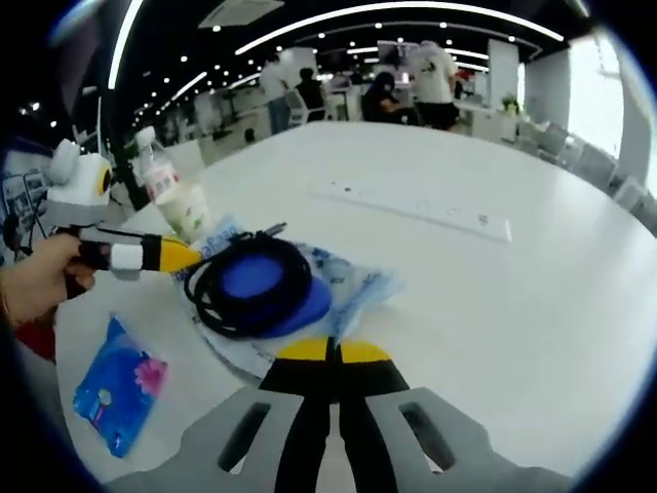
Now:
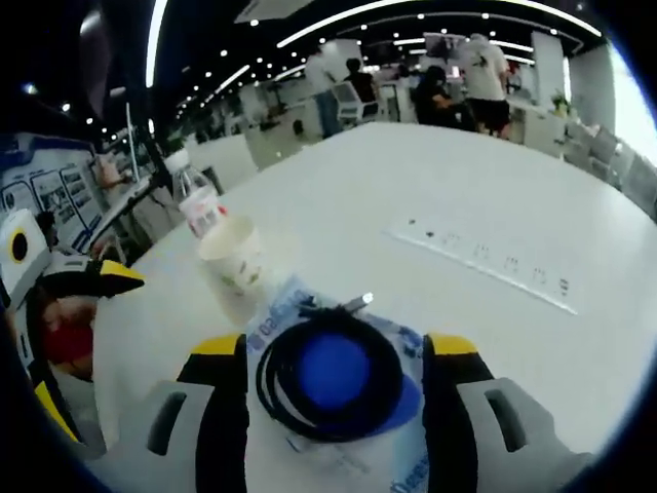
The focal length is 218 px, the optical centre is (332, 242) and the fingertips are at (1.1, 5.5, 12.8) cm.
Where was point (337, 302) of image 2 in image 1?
[259, 230]
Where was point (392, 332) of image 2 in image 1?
[306, 252]
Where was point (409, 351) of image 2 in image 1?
[320, 263]
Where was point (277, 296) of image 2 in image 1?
[214, 230]
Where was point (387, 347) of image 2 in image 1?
[299, 257]
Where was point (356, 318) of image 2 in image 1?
[274, 238]
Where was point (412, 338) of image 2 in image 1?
[323, 255]
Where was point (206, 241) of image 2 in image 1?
[161, 196]
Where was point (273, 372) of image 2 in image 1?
[204, 283]
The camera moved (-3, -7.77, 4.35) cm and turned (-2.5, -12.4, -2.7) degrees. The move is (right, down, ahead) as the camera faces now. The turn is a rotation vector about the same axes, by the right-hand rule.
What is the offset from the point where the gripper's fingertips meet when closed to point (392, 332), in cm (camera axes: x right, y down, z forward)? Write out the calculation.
In image 1: (306, 252)
Lens distortion: too large to triangulate
Depth by eye ≈ 17.0 cm
Right of the camera ≈ 5.1 cm
Down from the camera ≈ 7.6 cm
From the fingertips = (right, down, depth) − fingertips = (5.1, 7.6, 17.0) − (1.1, 5.5, 12.8) = (4.0, 2.1, 4.2) cm
Between the fingers? no
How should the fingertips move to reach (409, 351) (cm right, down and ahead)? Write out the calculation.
In image 1: (320, 263)
Lens distortion: too large to triangulate
Depth by eye ≈ 15.2 cm
Right of the camera ≈ 6.1 cm
Down from the camera ≈ 8.7 cm
From the fingertips = (right, down, depth) − fingertips = (6.1, 8.7, 15.2) − (1.1, 5.5, 12.8) = (5.0, 3.2, 2.4) cm
Between the fingers? no
